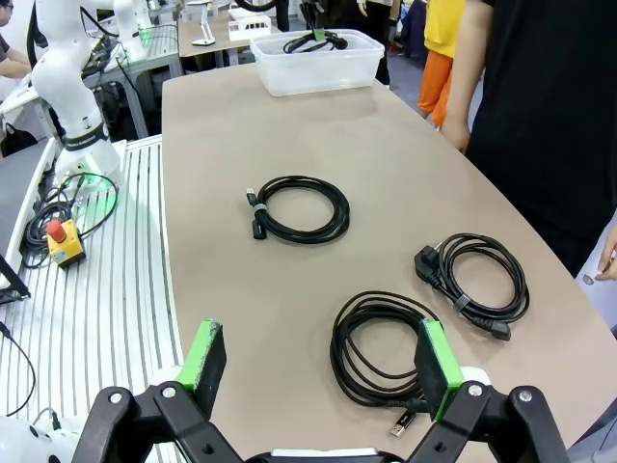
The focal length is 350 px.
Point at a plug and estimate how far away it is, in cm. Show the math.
Pixel: (427, 259)
Opposite edges: (414, 266), (438, 266)
Span in the image = 438 - 414 = 24 px
Physical span ≈ 3.3 cm
Depth = focal length × physical span / span in the image = 350 × 3.3 / 24 = 48.1 cm
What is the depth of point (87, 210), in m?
0.768
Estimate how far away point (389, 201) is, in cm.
57.8
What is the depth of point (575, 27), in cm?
39.3
